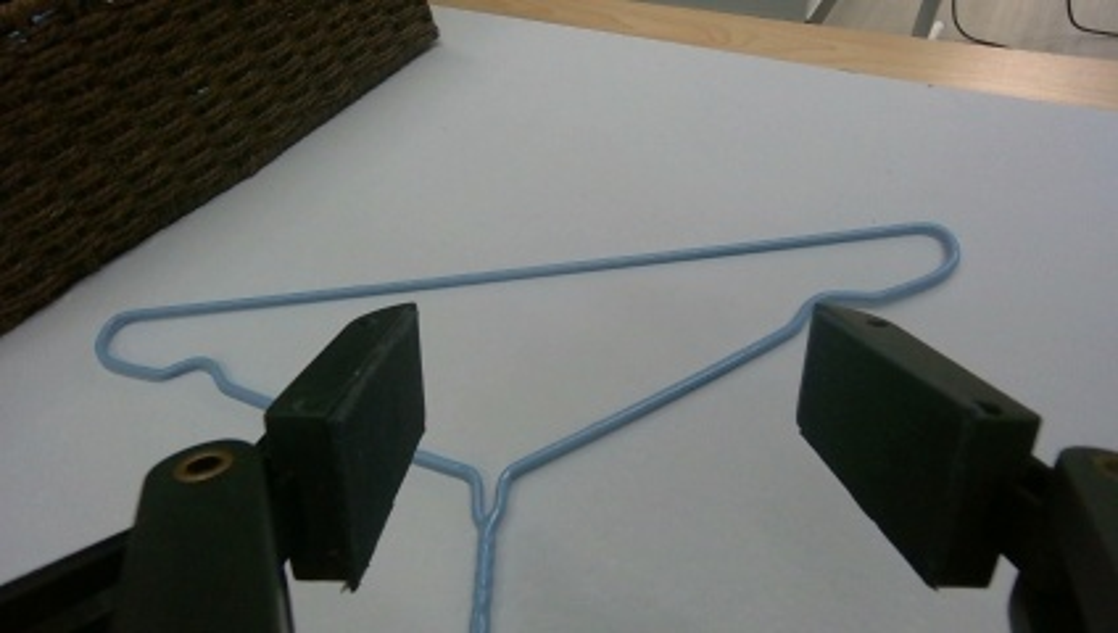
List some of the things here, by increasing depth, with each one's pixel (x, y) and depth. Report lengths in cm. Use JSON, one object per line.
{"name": "blue wire hanger", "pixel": [486, 518], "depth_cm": 19.4}
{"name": "brown wicker basket", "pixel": [119, 120], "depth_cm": 29.4}

